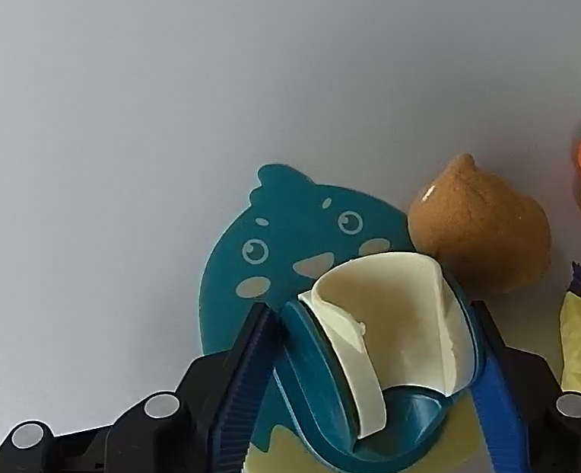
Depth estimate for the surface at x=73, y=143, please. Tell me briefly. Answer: 14.3 centimeters, roughly.
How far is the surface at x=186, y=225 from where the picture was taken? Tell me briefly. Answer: About 13.6 centimeters from the camera.
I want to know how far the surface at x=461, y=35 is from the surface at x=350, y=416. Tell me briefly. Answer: Straight line: 16.0 centimeters.
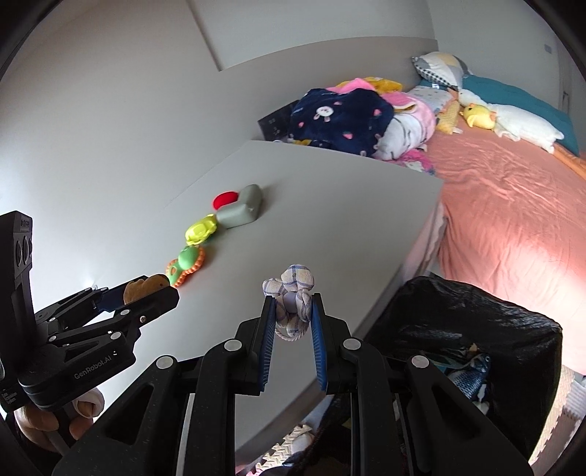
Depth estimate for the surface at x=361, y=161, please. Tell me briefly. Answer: 34.3 centimeters, roughly.
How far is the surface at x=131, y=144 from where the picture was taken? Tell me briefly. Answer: About 34.7 centimeters from the camera.
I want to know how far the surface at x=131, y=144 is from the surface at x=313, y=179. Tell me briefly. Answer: Straight line: 39.2 centimeters.
